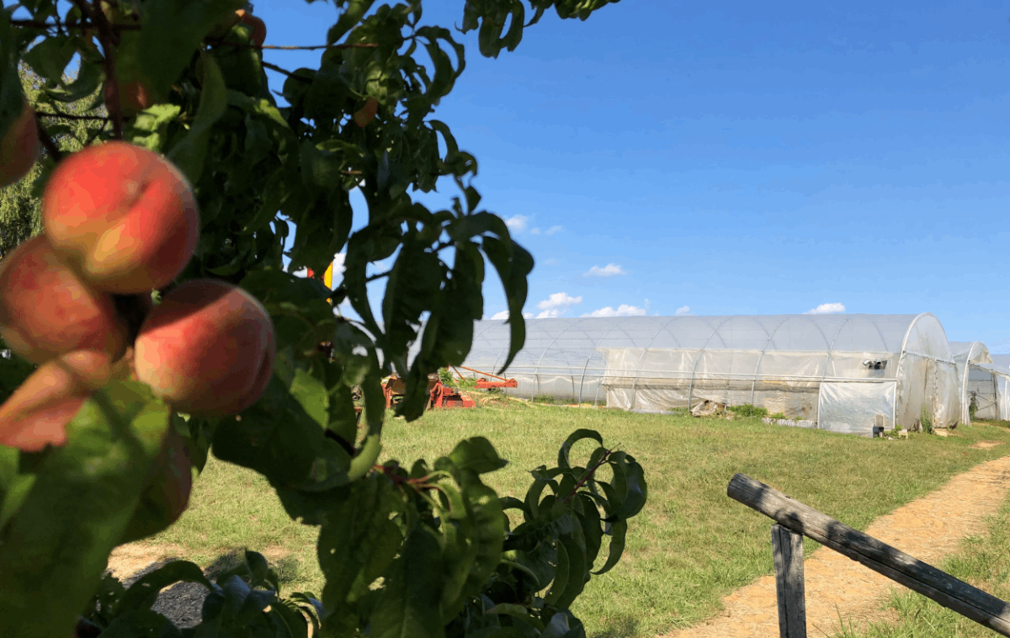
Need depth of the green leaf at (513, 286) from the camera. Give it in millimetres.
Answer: 670 millimetres
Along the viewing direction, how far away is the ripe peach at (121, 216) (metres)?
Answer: 0.434 metres
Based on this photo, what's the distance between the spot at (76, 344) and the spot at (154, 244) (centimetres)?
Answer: 7.1 centimetres
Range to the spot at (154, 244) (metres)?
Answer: 0.439 metres
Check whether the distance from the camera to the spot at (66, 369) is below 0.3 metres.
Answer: nope
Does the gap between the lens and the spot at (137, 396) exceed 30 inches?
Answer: nope
